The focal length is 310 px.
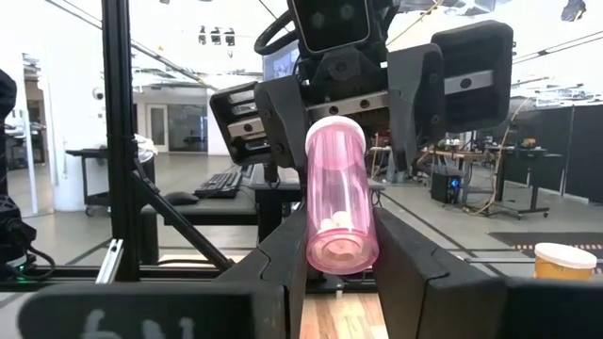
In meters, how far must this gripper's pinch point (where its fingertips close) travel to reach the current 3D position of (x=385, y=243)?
0.027

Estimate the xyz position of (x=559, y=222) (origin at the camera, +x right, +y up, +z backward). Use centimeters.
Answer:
(329.0, -67.6, -392.2)

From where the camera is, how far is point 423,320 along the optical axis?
65mm

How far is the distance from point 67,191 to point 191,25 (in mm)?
2829

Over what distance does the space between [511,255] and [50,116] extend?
514.3cm

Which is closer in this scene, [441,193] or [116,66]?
[116,66]

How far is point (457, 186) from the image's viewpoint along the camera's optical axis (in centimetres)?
458.1

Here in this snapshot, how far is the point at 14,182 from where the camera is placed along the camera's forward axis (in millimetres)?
4048

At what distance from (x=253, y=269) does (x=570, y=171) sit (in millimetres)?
5975

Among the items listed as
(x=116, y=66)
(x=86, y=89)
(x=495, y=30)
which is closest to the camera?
(x=495, y=30)

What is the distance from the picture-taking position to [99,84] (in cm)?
378.0

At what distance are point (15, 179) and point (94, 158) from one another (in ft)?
4.596

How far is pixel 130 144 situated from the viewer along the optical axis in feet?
1.808

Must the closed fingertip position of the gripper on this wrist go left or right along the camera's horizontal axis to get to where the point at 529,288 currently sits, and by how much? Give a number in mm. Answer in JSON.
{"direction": "right", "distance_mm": 17}

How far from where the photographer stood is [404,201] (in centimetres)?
477.5

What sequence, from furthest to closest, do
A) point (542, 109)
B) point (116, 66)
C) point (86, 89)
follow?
point (542, 109) > point (86, 89) > point (116, 66)

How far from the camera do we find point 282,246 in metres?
0.076

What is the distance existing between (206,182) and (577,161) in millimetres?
5456

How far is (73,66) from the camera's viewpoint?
3.607m

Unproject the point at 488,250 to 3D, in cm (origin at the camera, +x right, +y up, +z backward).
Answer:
(180.8, -78.7, -299.9)

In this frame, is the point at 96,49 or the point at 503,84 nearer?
the point at 503,84

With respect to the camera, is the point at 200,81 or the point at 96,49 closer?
the point at 96,49

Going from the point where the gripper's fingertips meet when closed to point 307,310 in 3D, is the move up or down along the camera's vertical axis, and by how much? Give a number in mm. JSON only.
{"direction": "down", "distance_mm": 234}

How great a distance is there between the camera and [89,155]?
3.598 metres

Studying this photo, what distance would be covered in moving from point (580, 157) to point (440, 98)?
580.1 centimetres

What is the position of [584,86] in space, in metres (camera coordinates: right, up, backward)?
(4.109, 1.249, -4.456)

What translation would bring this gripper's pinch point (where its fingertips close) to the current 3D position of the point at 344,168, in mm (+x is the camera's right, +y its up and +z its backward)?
(3, 19, -2)
